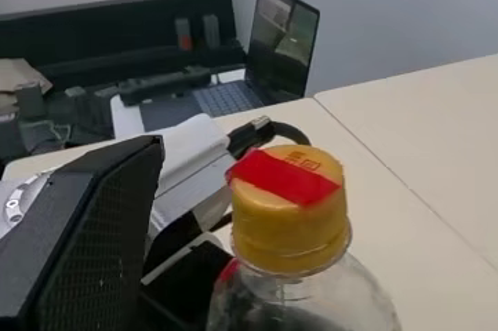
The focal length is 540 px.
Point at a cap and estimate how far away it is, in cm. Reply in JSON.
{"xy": [290, 200], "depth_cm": 11.9}
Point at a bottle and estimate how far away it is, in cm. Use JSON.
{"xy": [275, 320], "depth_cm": 13.6}
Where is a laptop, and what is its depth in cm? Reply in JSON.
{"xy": [287, 21], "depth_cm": 92.2}
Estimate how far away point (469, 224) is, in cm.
46.0
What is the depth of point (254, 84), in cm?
101.8
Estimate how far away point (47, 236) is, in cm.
6.5
